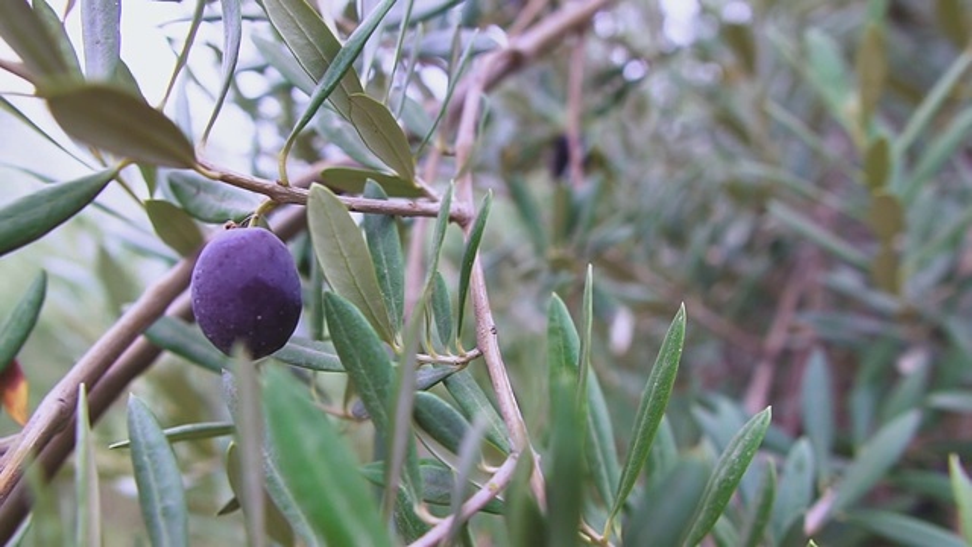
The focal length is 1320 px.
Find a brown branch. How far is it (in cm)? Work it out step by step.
Location: (348, 201)
Opposite edges: (202, 173), (467, 219)
Apparent size = √((467 − 202)² + (219 − 173)²) = 269 px
Real size ≈ 4.4 cm
Depth = focal length × real size ÷ apparent size = 1320 × 4.4 ÷ 269 = 21.6 cm
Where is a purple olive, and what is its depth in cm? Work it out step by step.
Location: (246, 292)
Opposite edges: (237, 228), (255, 357)
Apparent size = √((255 − 237)² + (357 − 228)²) = 130 px
Real size ≈ 2.1 cm
Depth = focal length × real size ÷ apparent size = 1320 × 2.1 ÷ 130 = 21.3 cm
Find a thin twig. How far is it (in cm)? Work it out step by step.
Location: (576, 111)
Opposite edges: (574, 189), (577, 31)
Apparent size = √((577 − 574)² + (189 − 31)²) = 158 px
Real size ≈ 5.1 cm
Depth = focal length × real size ÷ apparent size = 1320 × 5.1 ÷ 158 = 42.6 cm
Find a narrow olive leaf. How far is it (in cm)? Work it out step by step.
Location: (650, 411)
Opposite edges: (608, 529), (684, 304)
Apparent size = √((684 − 608)² + (529 − 304)²) = 237 px
Real size ≈ 3.8 cm
Depth = focal length × real size ÷ apparent size = 1320 × 3.8 ÷ 237 = 21.2 cm
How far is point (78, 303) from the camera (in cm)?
51.1
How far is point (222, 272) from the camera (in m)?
0.211
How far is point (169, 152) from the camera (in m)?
0.200
